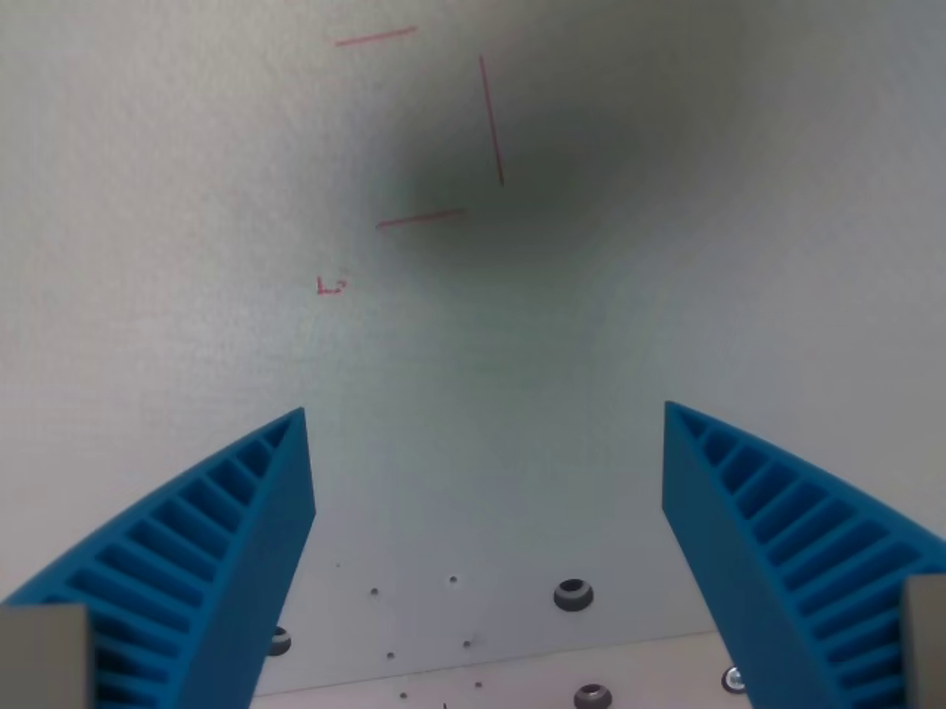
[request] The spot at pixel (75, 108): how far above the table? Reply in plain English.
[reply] It's 0.0 cm up.
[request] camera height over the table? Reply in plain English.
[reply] The camera is at 33.7 cm.
